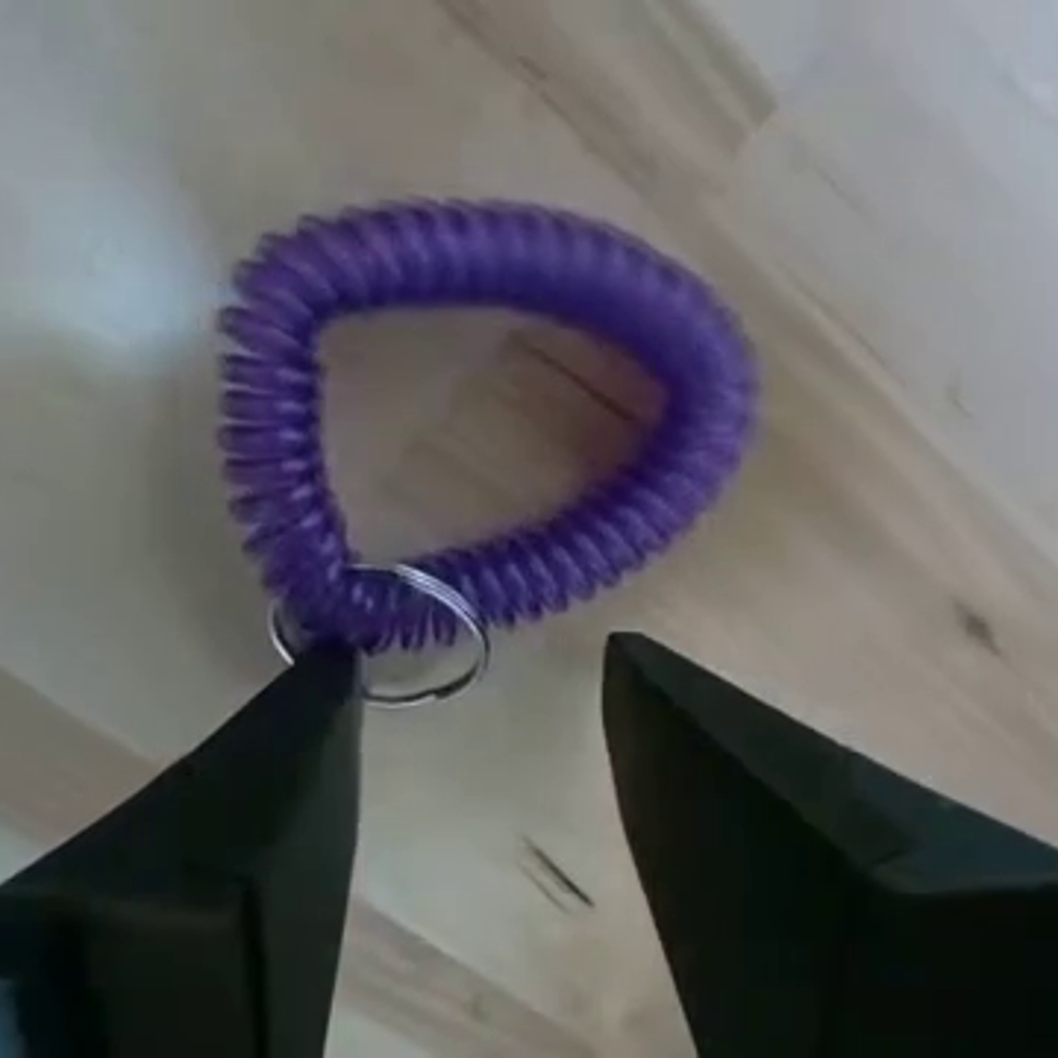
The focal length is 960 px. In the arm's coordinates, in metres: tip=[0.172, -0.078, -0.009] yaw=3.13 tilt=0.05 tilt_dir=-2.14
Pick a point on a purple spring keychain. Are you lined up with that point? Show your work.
Purple spring keychain: at (474, 412)
Going straight down, the gripper lands at: (498, 679)
Offset right in the image: about -0.003 m
Offset up in the image: about 0.031 m
Image right, in the arm's axes = (cos(yaw), sin(yaw)) = (cos(3.13), sin(3.13)) = (-1.000, 0.012)
Image up, in the arm's axes = (-sin(yaw), cos(yaw)) = (-0.012, -1.000)
Move = offset right * image right + offset up * image up = -0.003 * (-1.000, 0.012) + 0.031 * (-0.012, -1.000) = (0.003, -0.031) m
Goal = tip + move = (0.172, -0.078) + (0.003, -0.031) = (0.175, -0.109) m
Distance to move = sqrt(0.003^2 + (-0.031)^2) = 0.031 m
Lined up (within 0.02 m)? 0.031 >= 0.02, so no
